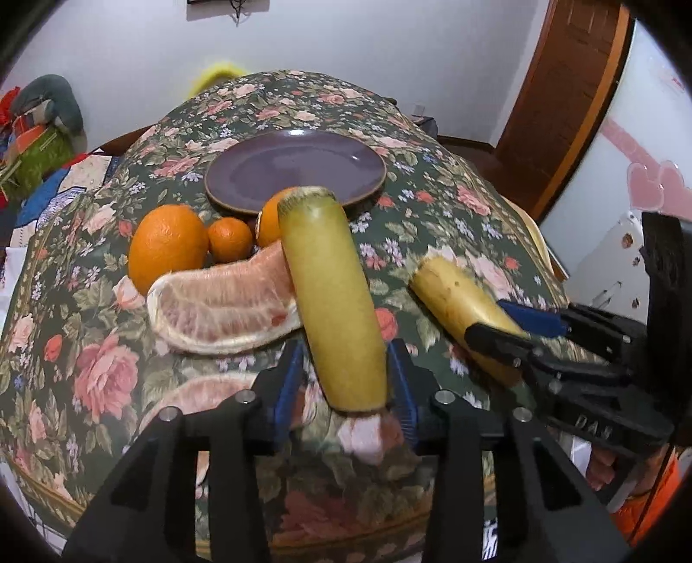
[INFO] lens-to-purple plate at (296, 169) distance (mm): 277
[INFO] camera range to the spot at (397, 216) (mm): 241
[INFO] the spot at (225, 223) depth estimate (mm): 182
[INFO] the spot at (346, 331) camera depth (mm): 120
